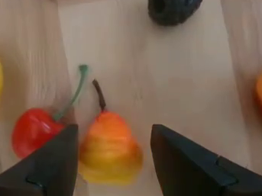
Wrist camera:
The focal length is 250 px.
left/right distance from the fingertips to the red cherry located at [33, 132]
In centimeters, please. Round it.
4 centimeters to the left
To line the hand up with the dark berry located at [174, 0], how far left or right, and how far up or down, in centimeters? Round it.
3 centimeters to the right, 6 centimeters up
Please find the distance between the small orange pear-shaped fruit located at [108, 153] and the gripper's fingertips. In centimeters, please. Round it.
1 centimeter
